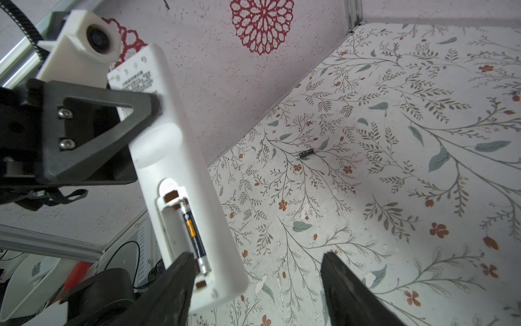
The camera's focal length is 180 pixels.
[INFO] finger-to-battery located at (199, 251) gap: 4 cm
